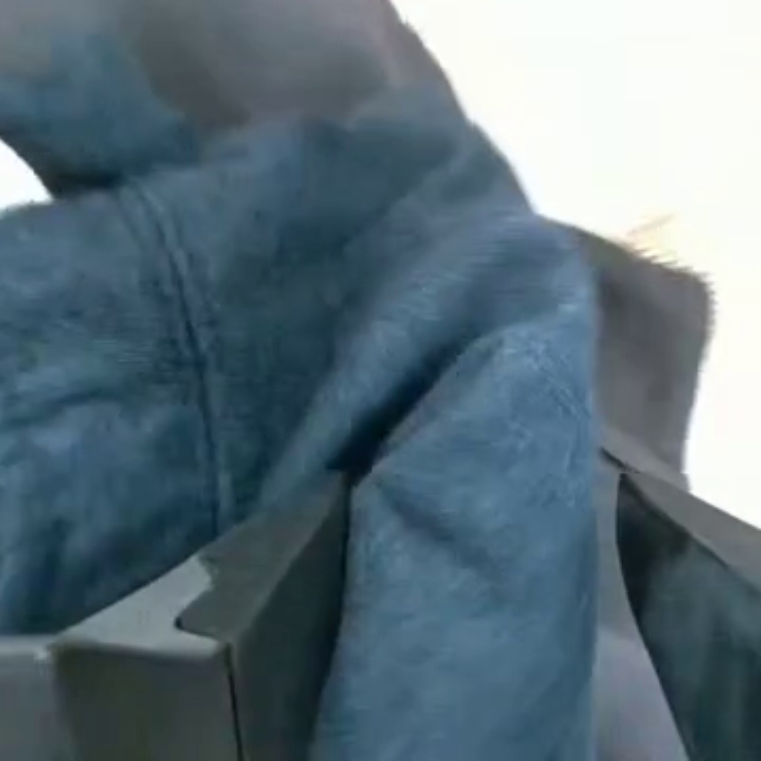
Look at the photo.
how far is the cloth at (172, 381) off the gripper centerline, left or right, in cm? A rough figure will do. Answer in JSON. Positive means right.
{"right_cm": -5}
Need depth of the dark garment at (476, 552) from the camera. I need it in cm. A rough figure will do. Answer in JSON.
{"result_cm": 9}
